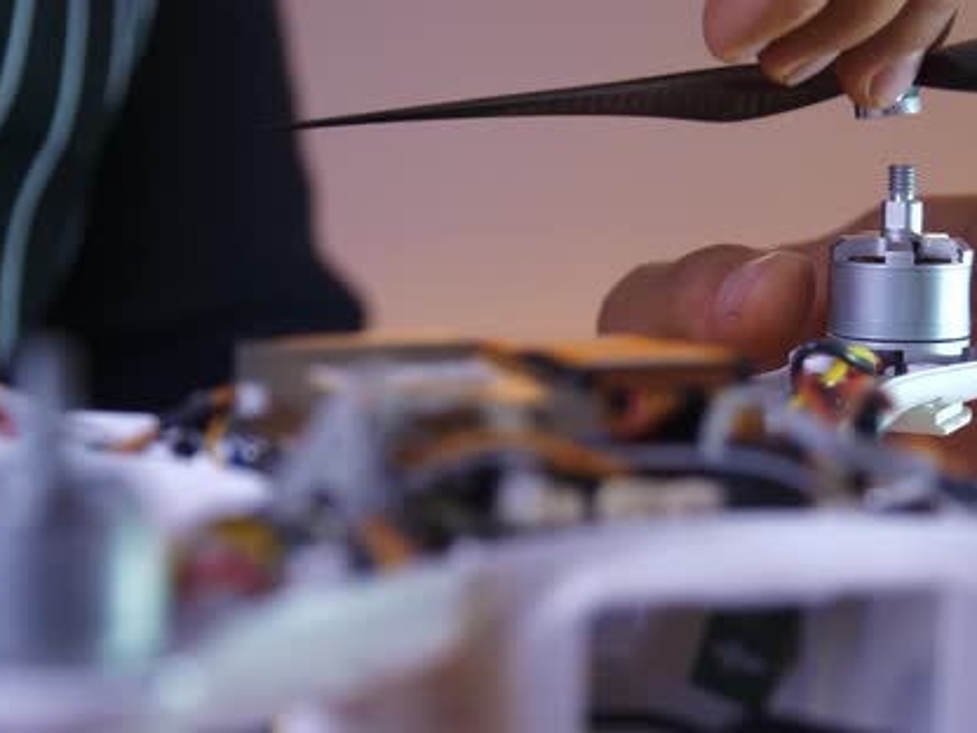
the propeller blade located at (628, 99) len: 12 centimetres
deeper of the brushless motor located at (903, 285) and the propeller blade located at (628, 99): the propeller blade
true distance the propeller blade located at (628, 99) to the brushless motor located at (903, 285): 11 centimetres
